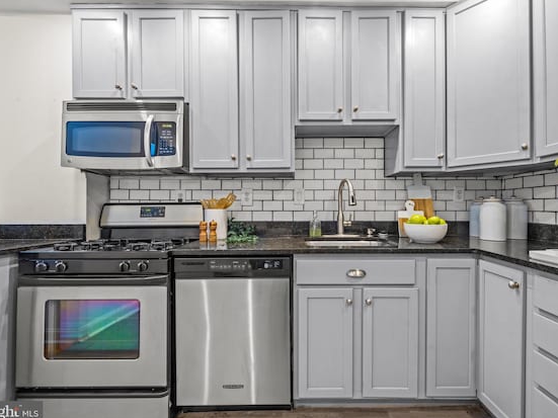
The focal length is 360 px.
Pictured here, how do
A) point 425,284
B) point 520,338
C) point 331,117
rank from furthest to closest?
point 331,117
point 425,284
point 520,338

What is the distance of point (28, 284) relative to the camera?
201 centimetres

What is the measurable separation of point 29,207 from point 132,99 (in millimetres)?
1037

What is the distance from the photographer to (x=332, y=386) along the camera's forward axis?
6.64 feet

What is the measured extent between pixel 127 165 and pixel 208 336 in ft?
3.88

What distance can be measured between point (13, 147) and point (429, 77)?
287cm

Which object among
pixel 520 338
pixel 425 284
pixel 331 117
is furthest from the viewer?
pixel 331 117

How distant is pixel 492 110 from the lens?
6.80 ft

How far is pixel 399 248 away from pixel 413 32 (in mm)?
1457

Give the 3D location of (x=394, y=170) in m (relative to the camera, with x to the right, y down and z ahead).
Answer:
(0.81, -0.27, 2.47)

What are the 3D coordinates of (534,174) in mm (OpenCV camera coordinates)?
(1705, -229, 2300)

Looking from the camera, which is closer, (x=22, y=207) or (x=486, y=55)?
(x=486, y=55)

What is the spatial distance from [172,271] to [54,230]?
3.54 feet

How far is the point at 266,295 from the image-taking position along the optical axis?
202 centimetres

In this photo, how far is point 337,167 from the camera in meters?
2.73

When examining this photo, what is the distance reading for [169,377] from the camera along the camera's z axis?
78.9 inches

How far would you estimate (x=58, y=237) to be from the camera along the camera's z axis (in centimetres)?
253

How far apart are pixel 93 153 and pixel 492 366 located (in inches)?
103

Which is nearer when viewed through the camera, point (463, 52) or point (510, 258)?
point (510, 258)

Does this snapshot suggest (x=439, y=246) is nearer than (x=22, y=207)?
Yes

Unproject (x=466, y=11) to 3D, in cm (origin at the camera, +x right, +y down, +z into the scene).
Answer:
(120, -126, 222)

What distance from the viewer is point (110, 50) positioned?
2416 mm

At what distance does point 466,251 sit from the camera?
6.48ft
